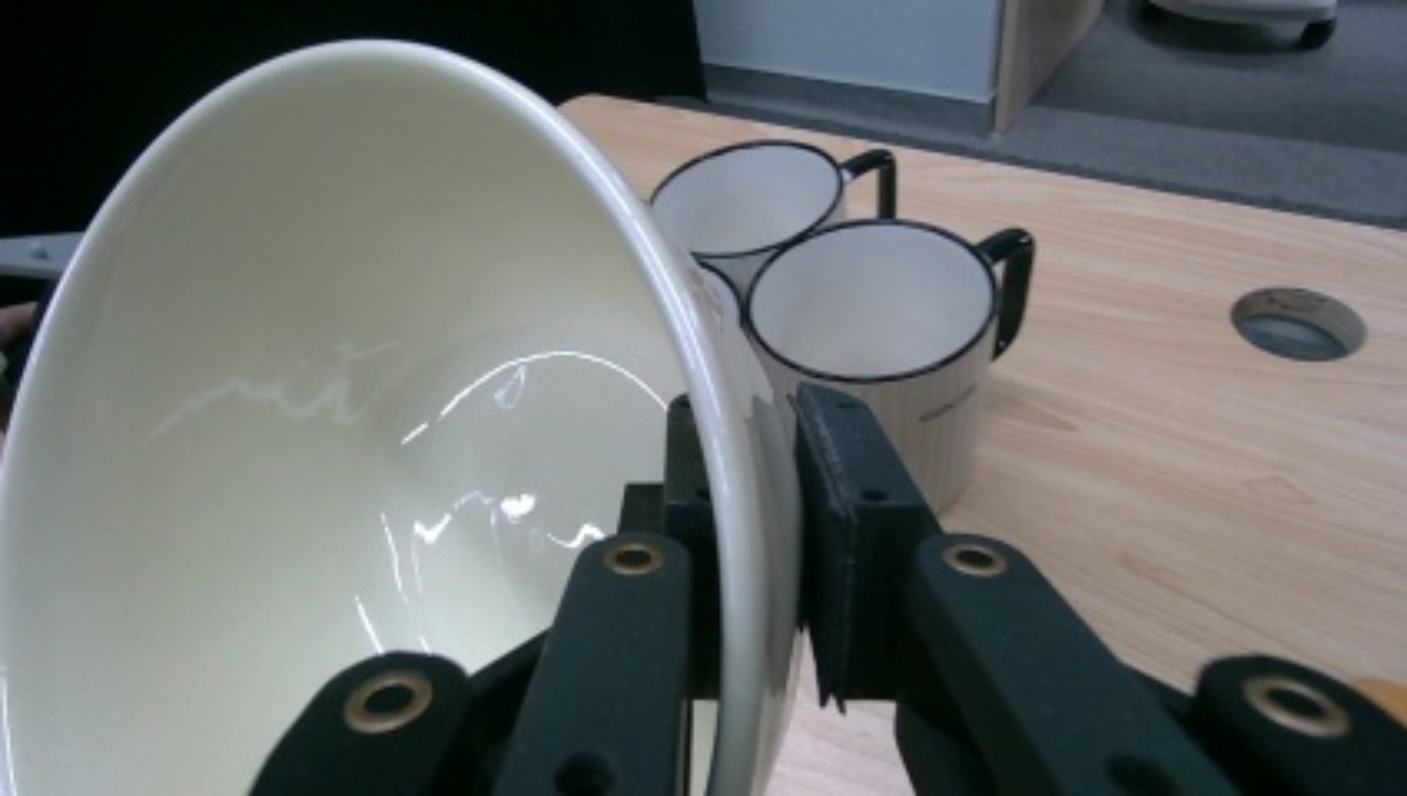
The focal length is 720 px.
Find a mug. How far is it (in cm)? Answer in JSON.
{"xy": [881, 313], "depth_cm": 29.0}
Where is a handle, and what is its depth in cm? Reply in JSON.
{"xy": [1010, 247], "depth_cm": 27.8}
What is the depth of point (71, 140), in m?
1.017
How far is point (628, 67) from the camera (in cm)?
153.9
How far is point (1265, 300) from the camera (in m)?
0.340
